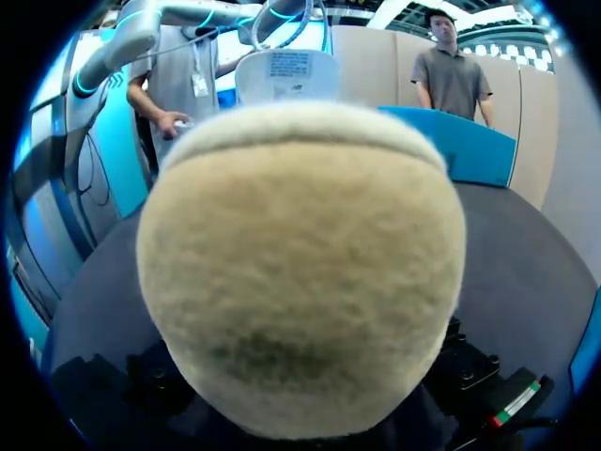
[INFO] the spot at pixel (364, 69) compared to the spot at pixel (233, 251), nearer: spot at pixel (233, 251)
[INFO] the spot at pixel (364, 78) compared to the spot at pixel (464, 290), nearer: spot at pixel (464, 290)
[INFO] the spot at pixel (469, 257) compared to the spot at pixel (399, 104), nearer: spot at pixel (469, 257)
[INFO] distance from camera to the spot at pixel (371, 103) (m): 1.6
